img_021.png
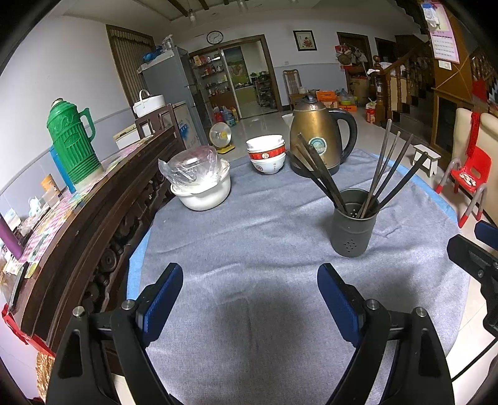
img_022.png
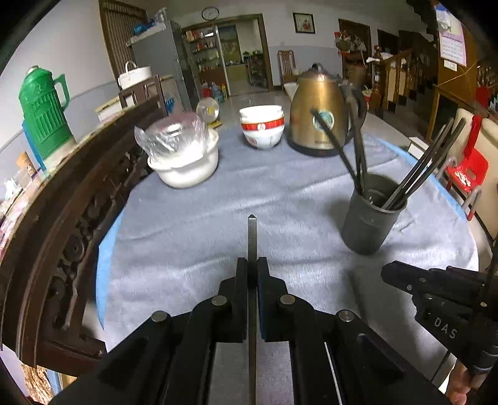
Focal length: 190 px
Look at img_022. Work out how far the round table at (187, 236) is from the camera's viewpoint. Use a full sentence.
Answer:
The round table at (187, 236) sits 33.2 cm from the camera.
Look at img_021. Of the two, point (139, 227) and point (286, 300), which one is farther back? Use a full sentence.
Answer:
As for point (139, 227) and point (286, 300), the farther away is point (139, 227).
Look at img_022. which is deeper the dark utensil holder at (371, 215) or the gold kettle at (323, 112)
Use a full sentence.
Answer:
Between the dark utensil holder at (371, 215) and the gold kettle at (323, 112), the object deeper in the scene is the gold kettle.
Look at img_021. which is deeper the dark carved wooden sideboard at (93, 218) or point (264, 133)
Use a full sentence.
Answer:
Given the dark carved wooden sideboard at (93, 218) and point (264, 133), the farther one from the lens is point (264, 133).
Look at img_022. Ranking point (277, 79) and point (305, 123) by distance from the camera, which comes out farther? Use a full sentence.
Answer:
Looking at point (277, 79) and point (305, 123), the one further back is point (277, 79).
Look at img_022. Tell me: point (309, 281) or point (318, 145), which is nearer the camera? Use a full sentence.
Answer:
Comparing point (309, 281) with point (318, 145), the nearer to the camera is point (309, 281).
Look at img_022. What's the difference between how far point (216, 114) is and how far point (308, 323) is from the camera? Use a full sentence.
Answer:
Depth-wise, point (216, 114) exceeds point (308, 323) by 222.4 cm.
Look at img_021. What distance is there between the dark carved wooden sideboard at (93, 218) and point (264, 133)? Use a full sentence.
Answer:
The dark carved wooden sideboard at (93, 218) and point (264, 133) are 300.6 cm apart.
